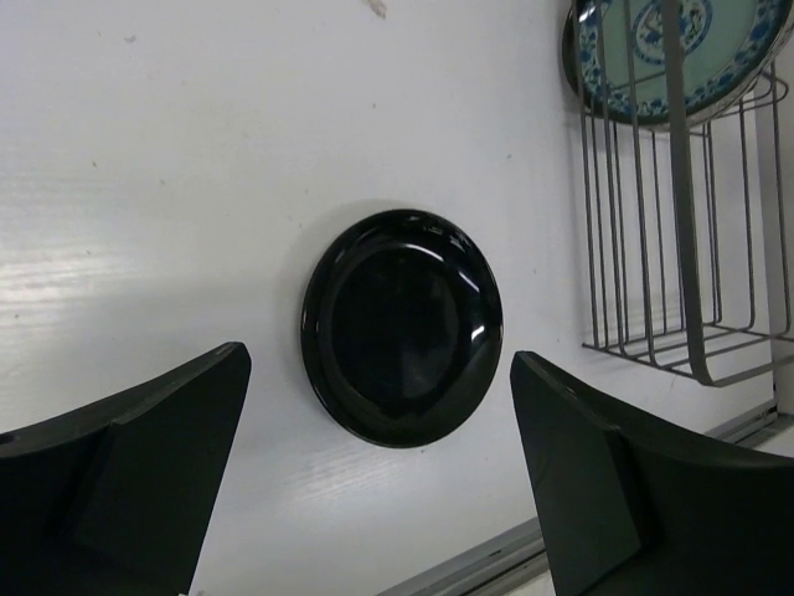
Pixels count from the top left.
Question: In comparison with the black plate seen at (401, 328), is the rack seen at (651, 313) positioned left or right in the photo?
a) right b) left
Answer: a) right

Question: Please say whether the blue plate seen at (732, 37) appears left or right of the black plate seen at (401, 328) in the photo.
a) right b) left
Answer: a) right

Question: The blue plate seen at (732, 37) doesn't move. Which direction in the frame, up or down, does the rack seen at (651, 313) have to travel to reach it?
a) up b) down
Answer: a) up

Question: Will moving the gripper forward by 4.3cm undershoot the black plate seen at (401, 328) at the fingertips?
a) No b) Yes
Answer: b) Yes

